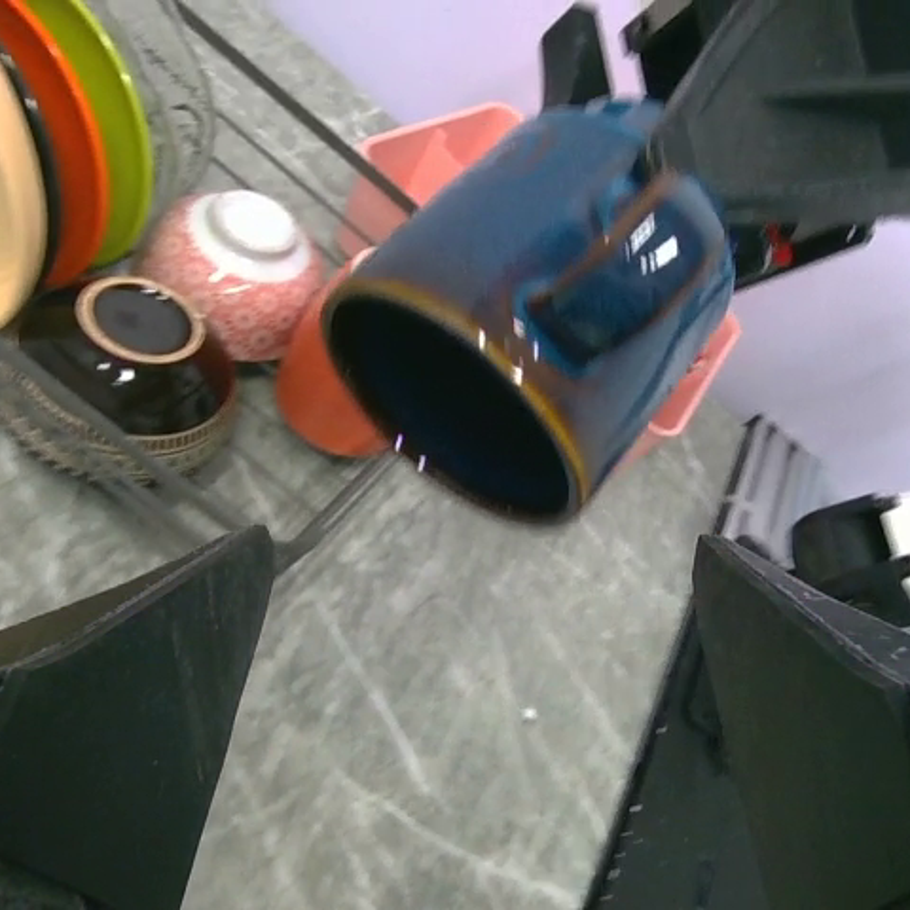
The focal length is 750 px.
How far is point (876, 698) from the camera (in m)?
0.074
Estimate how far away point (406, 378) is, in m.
0.161
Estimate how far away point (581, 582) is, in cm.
51.7
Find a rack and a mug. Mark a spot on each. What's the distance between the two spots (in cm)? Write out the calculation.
Rack: at (270, 482), depth ~ 43.1 cm
Mug: at (514, 336), depth ~ 11.9 cm
Offset across the image ~ 14.4 cm
Depth offset = 43.1 - 11.9 = 31.2 cm
Total distance = sqrt(offset across the image**2 + depth offset**2) = sqrt(14.4**2 + 31.2**2) = 34.4 cm
